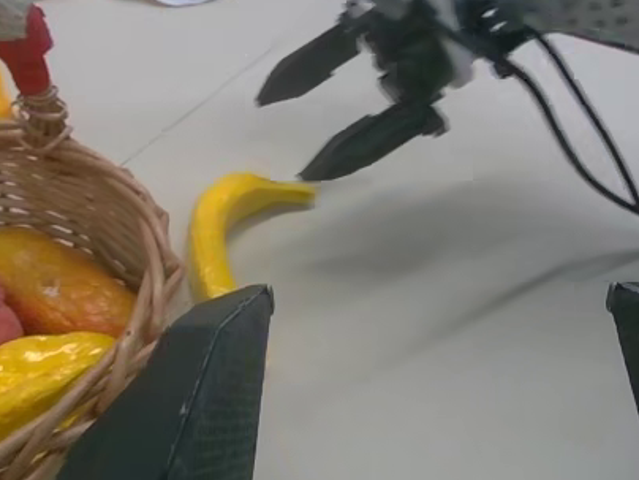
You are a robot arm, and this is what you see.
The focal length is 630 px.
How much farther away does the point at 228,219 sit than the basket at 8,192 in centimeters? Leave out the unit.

5.1

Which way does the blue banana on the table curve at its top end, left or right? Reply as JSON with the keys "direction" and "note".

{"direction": "right", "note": "The banana on the table is yellow, not blue."}

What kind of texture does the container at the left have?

It has a woven, wicker-like texture.

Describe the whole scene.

A pale tabletop holds a wicker basket of fruit-like items at the left, with a yellow banana lying beside it. Another robotic gripper with dark pointed fingers and black cables reaches in from the upper right. Dark gripper fingers also show at the lower left and right edges of the view.

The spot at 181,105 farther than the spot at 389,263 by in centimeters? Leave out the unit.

13.6

